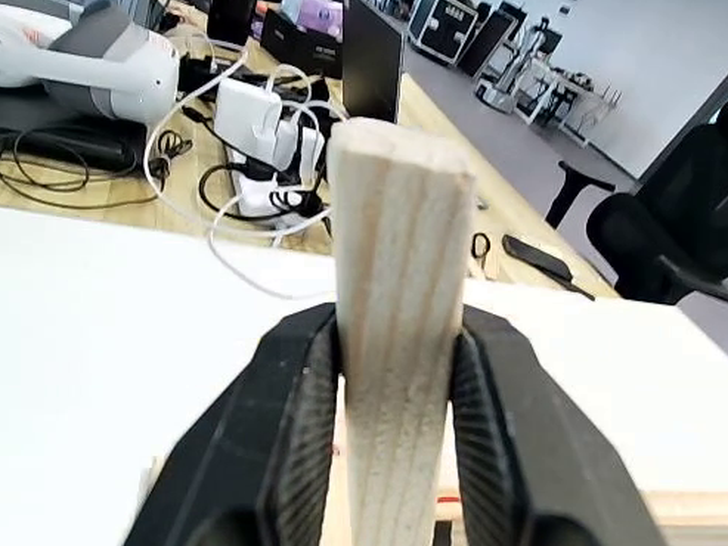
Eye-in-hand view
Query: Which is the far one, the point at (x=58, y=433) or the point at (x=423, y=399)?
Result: the point at (x=58, y=433)
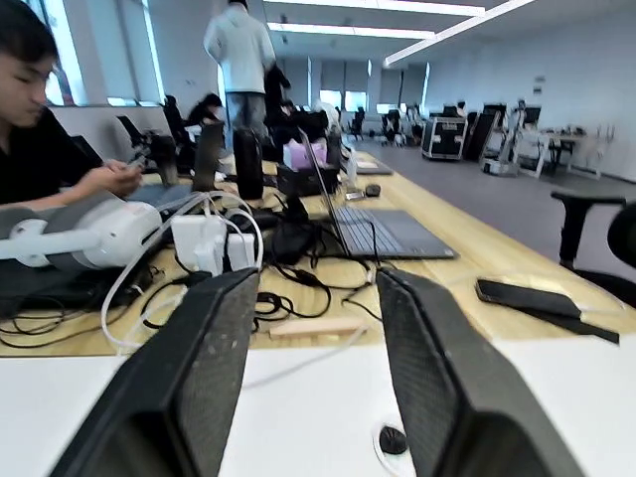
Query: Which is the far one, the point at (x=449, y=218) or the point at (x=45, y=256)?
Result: the point at (x=449, y=218)
